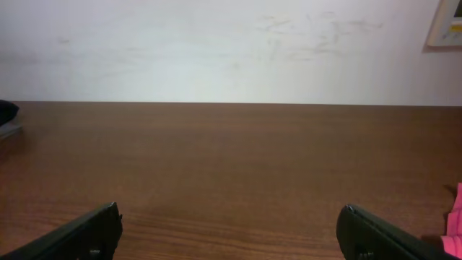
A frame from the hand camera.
Would the hand remain short of the cloth at (451, 239) following a 6.1 inches forward move along its axis? Write 1 for yes and 0 for no. 0
Please give the horizontal and the vertical move that line up the jaws with the cloth at (451, 239). In inches, please. No need to be exact. right: 9 inches, down: 5 inches
